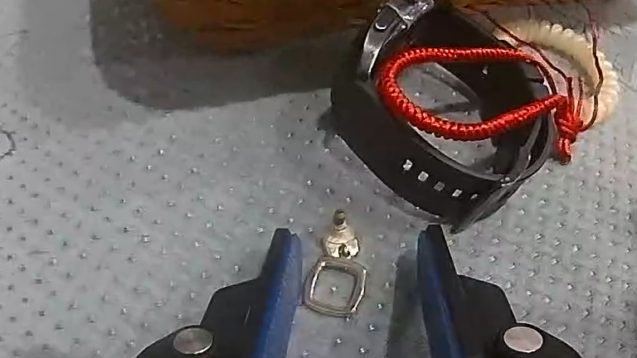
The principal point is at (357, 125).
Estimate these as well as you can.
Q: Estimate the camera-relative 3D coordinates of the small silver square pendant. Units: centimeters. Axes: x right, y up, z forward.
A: (-0.6, -4.2, 12.3)
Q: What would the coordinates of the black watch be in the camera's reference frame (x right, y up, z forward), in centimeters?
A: (2.2, -1.7, 12.9)
